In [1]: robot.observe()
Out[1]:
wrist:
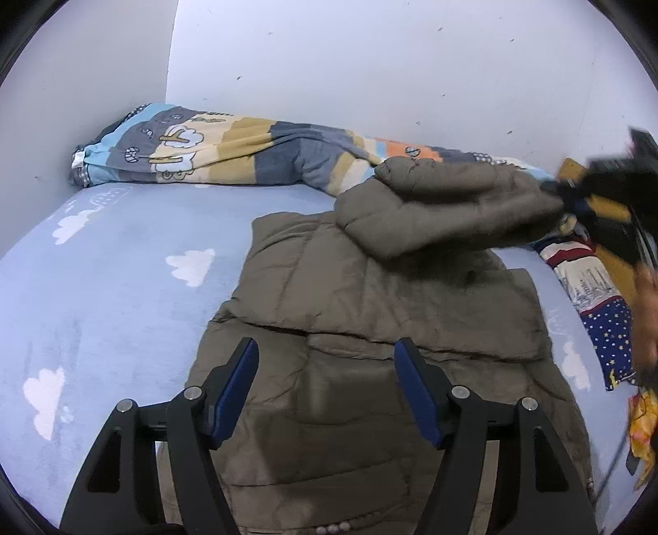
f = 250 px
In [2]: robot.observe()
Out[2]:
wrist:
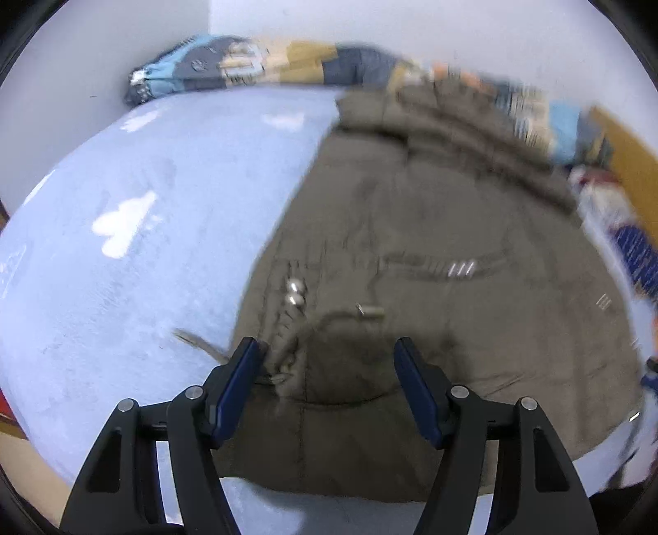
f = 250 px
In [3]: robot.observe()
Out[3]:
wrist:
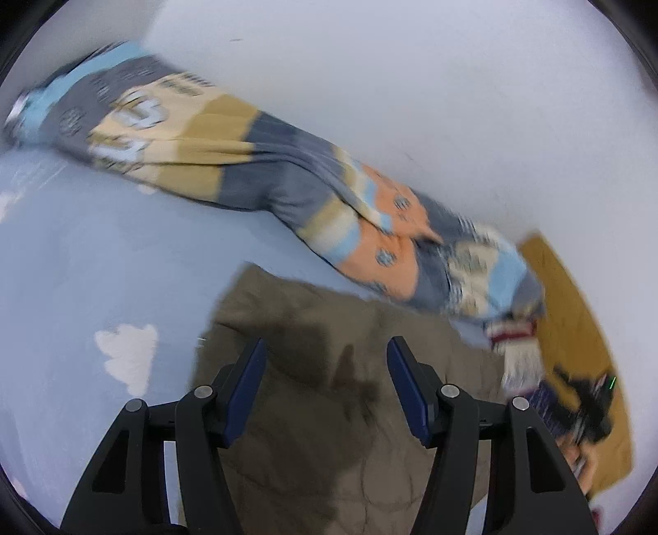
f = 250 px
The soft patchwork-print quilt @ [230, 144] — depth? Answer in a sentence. In camera coordinates, the soft patchwork-print quilt @ [230, 144] has a depth of 14.1 inches.
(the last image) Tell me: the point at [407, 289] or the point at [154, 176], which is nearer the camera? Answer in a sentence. Comparing the point at [407, 289] with the point at [154, 176], the nearer to the camera is the point at [154, 176].
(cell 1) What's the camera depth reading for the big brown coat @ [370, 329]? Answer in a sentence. The estimated depth of the big brown coat @ [370, 329] from the camera is 8.7 inches.
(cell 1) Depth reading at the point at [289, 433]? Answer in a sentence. The camera sees the point at [289, 433] at a depth of 6.7 inches.
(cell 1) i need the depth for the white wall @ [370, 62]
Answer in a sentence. The z-distance from the camera to the white wall @ [370, 62] is 26.4 inches.
